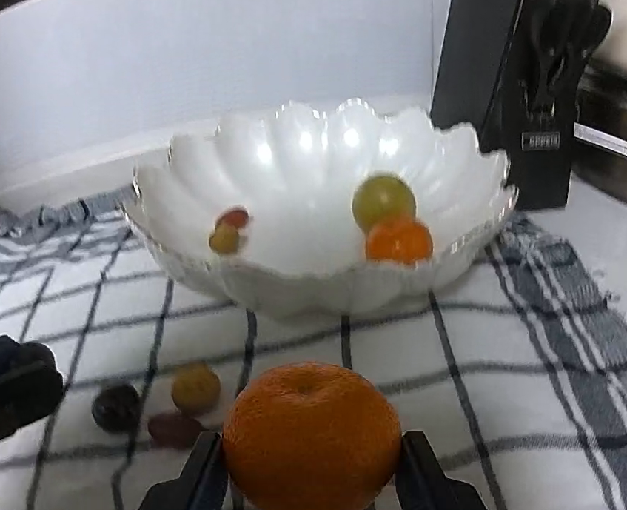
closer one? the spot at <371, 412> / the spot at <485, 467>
the spot at <371, 412>
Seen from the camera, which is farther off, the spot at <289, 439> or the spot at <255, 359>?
the spot at <255, 359>
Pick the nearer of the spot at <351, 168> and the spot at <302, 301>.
the spot at <302, 301>
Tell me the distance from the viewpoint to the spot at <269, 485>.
97 mm
